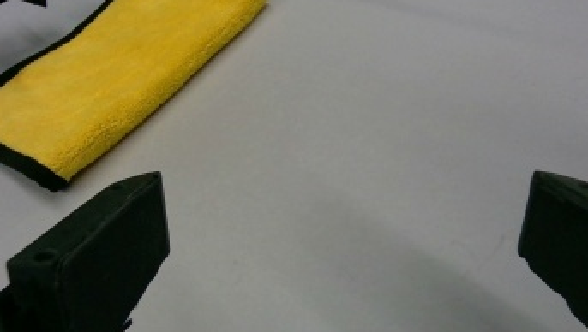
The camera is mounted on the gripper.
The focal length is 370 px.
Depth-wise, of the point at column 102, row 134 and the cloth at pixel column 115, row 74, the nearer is the point at column 102, row 134.
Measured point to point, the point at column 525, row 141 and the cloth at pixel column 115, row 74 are 255 millimeters apart.
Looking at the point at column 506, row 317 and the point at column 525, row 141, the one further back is the point at column 525, row 141.
